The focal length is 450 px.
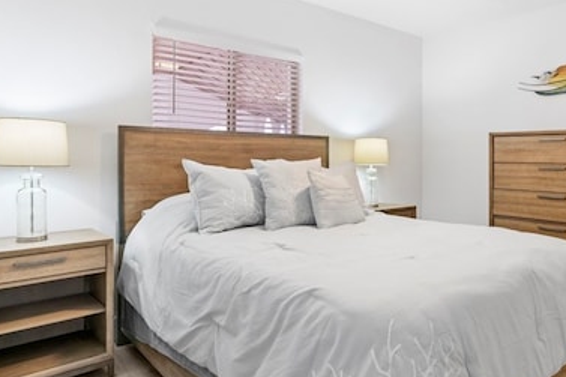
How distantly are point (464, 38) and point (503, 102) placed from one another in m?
0.82

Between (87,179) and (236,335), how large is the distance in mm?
1675

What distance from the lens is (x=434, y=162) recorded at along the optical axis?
15.1 ft

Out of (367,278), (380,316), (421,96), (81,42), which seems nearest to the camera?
(380,316)

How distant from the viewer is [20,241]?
2466mm

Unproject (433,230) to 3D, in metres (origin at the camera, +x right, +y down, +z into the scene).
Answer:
(0.82, 0.23, 2.36)

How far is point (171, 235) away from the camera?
8.02 feet

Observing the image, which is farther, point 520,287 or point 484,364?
point 520,287

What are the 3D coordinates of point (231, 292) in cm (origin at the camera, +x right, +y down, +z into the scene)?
(-18, 38, 174)

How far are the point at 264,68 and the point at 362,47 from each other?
1.14 m

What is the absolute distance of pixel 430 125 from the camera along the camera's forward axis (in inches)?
183

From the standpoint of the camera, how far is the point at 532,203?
330 centimetres

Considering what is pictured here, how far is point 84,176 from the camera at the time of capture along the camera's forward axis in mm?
2857

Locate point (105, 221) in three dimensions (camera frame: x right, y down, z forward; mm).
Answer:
(-1067, 192, 2936)

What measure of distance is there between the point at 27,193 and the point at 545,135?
344cm

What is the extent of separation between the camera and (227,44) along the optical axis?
3.35 meters

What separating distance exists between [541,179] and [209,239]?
255 centimetres

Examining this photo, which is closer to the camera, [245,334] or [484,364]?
[484,364]

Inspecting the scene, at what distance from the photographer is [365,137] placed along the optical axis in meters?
4.24

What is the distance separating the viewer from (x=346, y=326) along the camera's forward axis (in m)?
1.24

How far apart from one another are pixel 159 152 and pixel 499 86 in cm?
311

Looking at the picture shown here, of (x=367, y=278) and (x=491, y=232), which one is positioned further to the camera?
(x=491, y=232)

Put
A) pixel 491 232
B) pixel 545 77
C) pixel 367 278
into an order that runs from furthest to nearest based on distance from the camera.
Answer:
1. pixel 545 77
2. pixel 491 232
3. pixel 367 278
